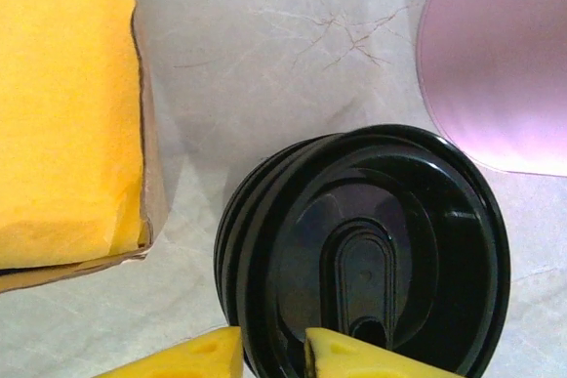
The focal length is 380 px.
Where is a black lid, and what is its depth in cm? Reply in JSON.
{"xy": [364, 233], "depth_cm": 12.7}
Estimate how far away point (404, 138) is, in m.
0.12
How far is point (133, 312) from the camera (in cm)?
15.4
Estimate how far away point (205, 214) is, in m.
0.15
